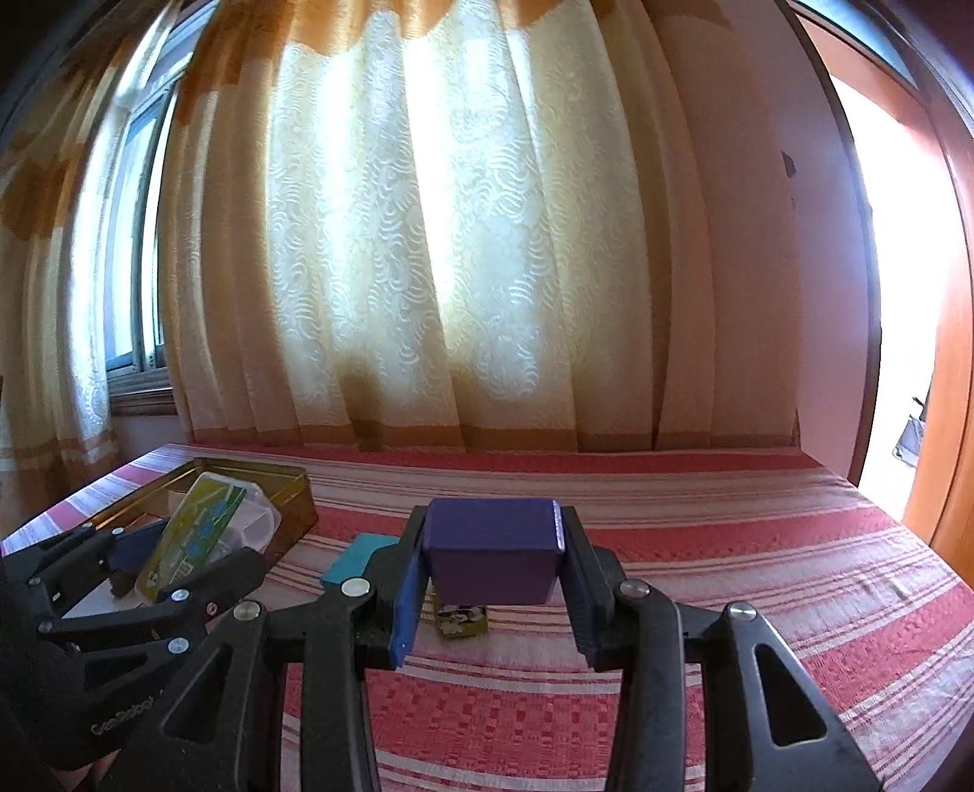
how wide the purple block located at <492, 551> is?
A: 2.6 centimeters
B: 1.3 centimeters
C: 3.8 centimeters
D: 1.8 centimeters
C
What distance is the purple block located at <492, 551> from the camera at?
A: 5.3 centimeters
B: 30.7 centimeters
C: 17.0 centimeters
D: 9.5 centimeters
D
